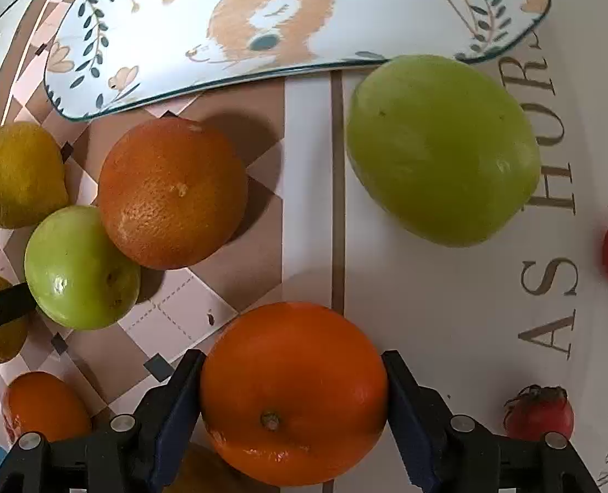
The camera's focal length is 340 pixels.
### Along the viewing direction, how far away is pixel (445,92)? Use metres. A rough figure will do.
around 0.07 metres

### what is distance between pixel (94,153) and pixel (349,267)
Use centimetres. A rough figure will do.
around 13 centimetres

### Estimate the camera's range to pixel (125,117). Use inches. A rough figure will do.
around 5 inches

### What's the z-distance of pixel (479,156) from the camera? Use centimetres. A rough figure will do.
around 7 centimetres

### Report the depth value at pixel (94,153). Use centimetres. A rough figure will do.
around 14 centimetres

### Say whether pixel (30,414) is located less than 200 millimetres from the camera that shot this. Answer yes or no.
yes

